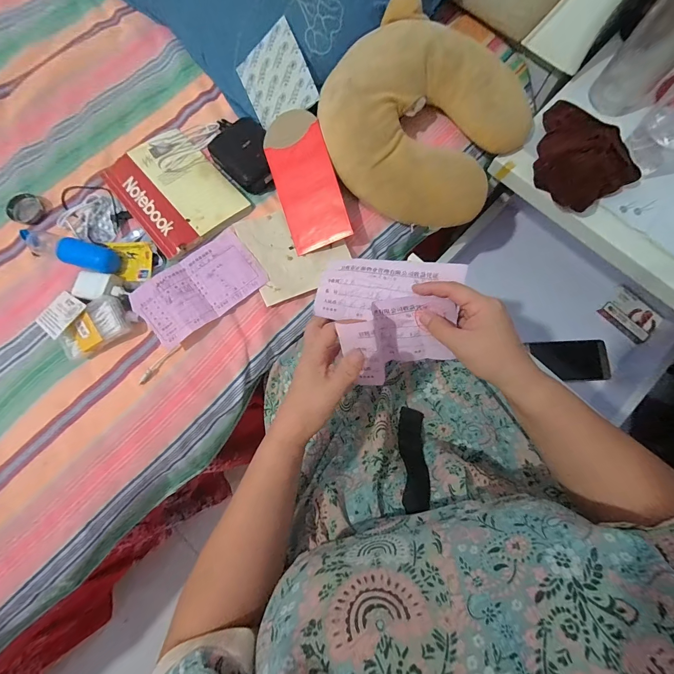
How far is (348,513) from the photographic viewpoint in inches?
14.15

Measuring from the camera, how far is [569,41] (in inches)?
18.95

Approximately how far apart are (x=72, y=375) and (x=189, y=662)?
1.157ft

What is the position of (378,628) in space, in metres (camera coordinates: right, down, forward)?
(0.027, 0.185, 0.210)

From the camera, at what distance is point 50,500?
400 mm

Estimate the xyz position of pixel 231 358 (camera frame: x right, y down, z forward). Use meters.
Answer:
(-0.144, 0.030, 0.450)

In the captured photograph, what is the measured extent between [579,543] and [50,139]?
81.7 centimetres

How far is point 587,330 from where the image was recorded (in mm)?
618

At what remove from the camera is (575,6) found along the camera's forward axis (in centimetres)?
45.2

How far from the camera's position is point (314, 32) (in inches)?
17.94

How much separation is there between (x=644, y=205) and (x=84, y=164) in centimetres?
82.1

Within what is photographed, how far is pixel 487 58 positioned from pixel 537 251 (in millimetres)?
333

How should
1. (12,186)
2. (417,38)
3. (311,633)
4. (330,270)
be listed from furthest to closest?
1. (12,186)
2. (417,38)
3. (330,270)
4. (311,633)

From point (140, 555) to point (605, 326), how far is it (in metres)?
1.008

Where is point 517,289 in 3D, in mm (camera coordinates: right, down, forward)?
(351, -93, 640)

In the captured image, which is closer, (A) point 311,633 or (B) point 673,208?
(A) point 311,633

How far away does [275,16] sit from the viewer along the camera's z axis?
0.461 meters

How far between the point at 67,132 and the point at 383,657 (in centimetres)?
75.4

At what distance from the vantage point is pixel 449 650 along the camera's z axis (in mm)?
200

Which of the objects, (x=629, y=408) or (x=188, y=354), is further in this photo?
(x=629, y=408)

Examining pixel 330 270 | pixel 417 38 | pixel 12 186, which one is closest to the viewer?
pixel 330 270

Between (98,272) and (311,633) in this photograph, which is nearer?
(311,633)

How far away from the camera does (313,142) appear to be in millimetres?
454
